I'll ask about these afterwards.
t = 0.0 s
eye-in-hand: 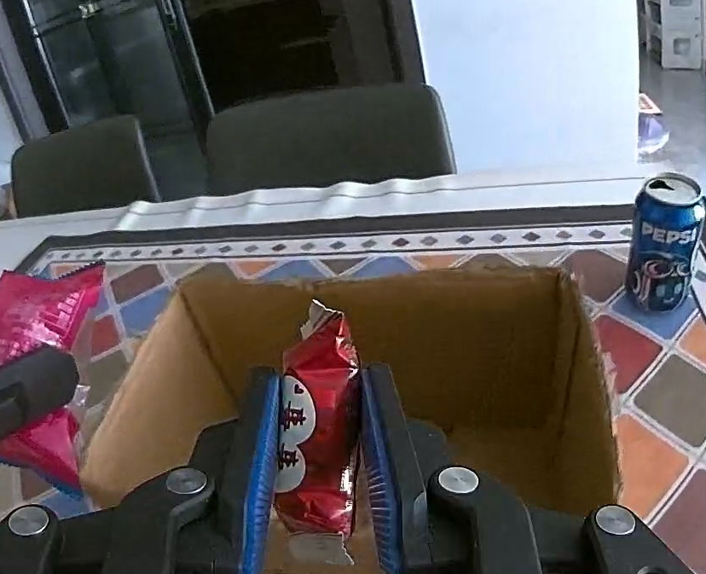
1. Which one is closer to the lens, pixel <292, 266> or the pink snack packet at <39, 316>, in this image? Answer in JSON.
{"estimate": "pink snack packet at <39, 316>"}
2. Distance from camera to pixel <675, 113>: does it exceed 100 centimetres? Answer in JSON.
{"estimate": true}
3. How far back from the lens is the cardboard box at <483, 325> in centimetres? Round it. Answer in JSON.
{"estimate_cm": 29}
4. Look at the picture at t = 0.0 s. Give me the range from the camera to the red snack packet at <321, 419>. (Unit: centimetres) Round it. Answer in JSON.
{"estimate_cm": 11}
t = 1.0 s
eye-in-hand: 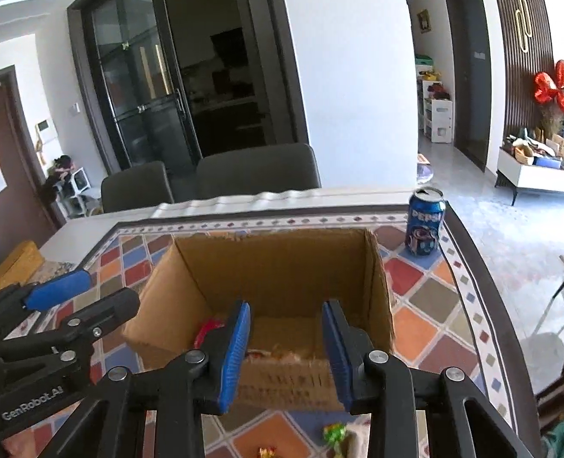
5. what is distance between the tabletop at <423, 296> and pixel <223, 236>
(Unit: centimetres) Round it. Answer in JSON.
{"estimate_cm": 29}
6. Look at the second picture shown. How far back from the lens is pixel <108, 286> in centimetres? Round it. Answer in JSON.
{"estimate_cm": 50}
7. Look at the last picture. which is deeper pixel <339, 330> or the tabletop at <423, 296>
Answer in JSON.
{"estimate": "tabletop at <423, 296>"}
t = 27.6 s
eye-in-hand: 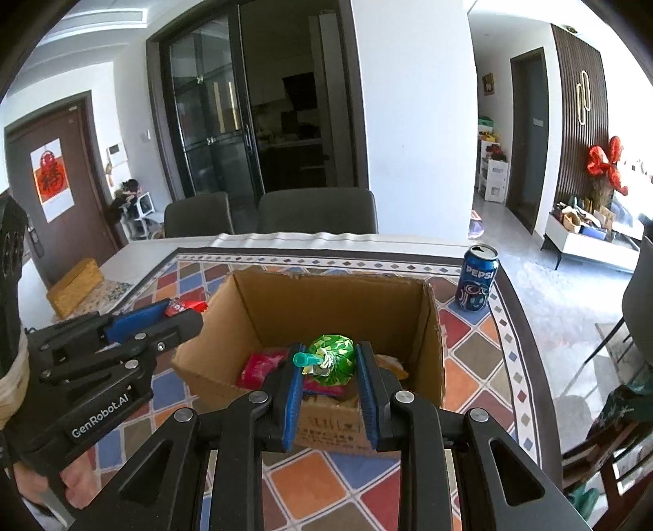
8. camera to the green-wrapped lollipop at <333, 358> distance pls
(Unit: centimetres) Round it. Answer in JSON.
{"estimate_cm": 11}
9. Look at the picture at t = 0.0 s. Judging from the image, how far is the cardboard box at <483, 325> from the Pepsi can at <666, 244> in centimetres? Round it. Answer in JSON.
{"estimate_cm": 20}
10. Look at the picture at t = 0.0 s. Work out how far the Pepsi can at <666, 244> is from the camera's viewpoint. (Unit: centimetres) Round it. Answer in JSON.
{"estimate_cm": 37}
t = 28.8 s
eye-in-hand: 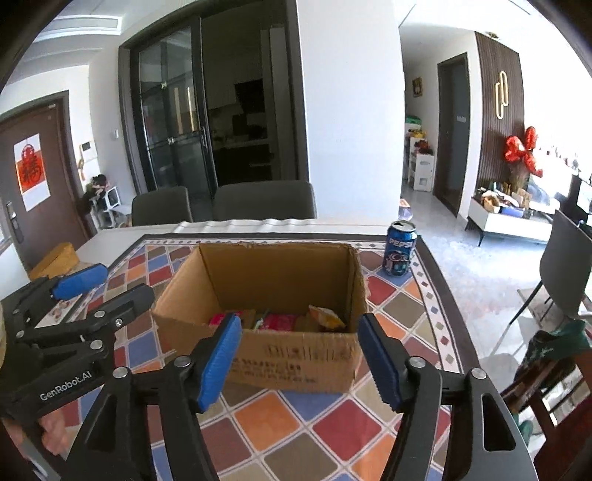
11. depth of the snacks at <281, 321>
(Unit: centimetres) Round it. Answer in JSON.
{"estimate_cm": 36}
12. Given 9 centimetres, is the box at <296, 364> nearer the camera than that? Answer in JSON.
{"estimate": false}
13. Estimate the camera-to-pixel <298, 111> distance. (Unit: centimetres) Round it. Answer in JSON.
{"estimate_cm": 115}
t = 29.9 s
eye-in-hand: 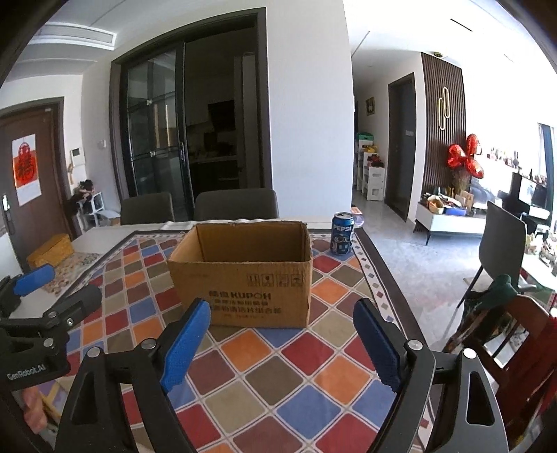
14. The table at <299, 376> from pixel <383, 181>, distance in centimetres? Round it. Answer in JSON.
{"estimate_cm": 369}
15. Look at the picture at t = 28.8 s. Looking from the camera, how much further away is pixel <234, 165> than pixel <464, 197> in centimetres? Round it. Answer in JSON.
{"estimate_cm": 56}
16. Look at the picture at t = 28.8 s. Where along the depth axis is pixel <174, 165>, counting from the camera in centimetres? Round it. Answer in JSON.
{"estimate_cm": 159}
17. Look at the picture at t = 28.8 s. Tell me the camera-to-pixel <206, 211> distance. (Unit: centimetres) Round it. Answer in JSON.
{"estimate_cm": 179}
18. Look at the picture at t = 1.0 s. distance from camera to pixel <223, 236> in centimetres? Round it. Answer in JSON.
{"estimate_cm": 29}
